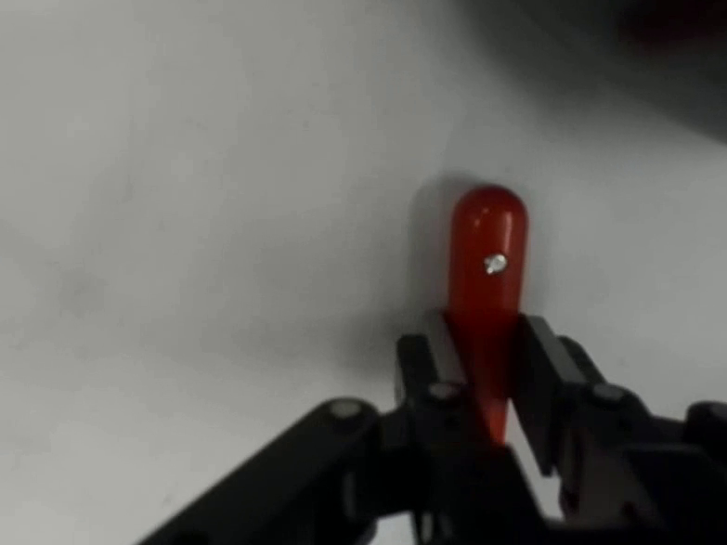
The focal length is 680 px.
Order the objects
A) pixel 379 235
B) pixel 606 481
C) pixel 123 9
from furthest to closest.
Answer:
pixel 379 235
pixel 123 9
pixel 606 481

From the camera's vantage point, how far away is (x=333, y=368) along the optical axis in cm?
16.9

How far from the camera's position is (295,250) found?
160 mm

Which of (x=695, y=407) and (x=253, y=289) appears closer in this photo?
(x=695, y=407)

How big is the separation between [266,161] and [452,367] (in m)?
0.061

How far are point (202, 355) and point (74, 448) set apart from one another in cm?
3.9

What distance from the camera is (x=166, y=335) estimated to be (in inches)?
6.31

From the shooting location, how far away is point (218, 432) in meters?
0.169

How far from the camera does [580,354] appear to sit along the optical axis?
15.1 cm

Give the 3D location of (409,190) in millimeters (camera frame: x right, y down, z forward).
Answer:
(11, -19, 160)

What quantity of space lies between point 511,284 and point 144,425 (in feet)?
0.311

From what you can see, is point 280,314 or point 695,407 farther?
point 280,314

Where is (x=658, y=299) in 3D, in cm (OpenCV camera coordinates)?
(7.6, 0.7, 17.6)

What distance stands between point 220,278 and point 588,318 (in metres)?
0.093

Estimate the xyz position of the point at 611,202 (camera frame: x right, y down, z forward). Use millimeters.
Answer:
(60, -17, 167)

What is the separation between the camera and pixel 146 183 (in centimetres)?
15.1

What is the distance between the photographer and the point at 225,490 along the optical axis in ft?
0.330

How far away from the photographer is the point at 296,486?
10.1 centimetres

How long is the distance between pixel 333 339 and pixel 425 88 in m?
0.063

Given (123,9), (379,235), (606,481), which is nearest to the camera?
(606,481)

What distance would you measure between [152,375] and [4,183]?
0.054m

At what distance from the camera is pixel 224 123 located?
150 millimetres
